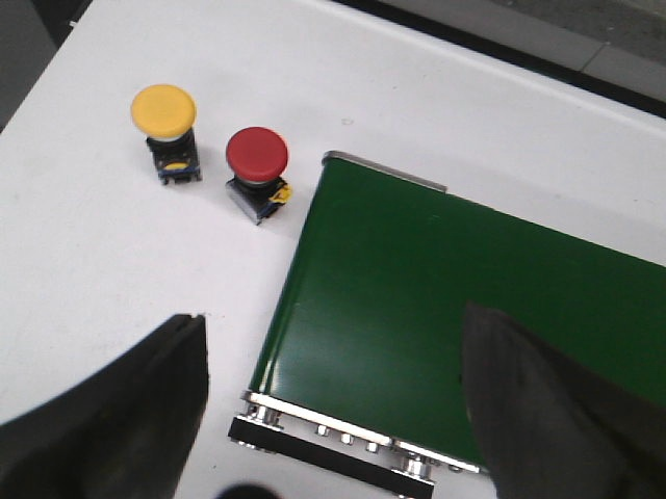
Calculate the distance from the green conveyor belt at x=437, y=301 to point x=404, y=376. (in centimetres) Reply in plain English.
In the real scene, the green conveyor belt at x=437, y=301 and point x=404, y=376 are separated by 4.8 cm, point to point.
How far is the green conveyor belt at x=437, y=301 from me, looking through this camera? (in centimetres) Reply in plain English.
The green conveyor belt at x=437, y=301 appears at a camera distance of 30.2 cm.
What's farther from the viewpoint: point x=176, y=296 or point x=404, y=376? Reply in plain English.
Depth comparison of point x=176, y=296 and point x=404, y=376: the farther is point x=176, y=296.
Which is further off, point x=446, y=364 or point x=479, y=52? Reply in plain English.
Comparing point x=446, y=364 with point x=479, y=52, the object at greater depth is point x=479, y=52.
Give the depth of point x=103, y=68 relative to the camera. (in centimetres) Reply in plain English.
The camera sees point x=103, y=68 at a depth of 40.9 cm.
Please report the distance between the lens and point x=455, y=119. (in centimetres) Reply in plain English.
Point x=455, y=119 appears at a camera distance of 43.2 cm.
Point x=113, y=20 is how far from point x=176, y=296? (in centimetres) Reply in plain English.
From point x=176, y=296 to point x=113, y=20 it is 24.5 cm.
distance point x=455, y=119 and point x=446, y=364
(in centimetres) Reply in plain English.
The vector from point x=455, y=119 to point x=446, y=364 has a length of 22.4 cm.
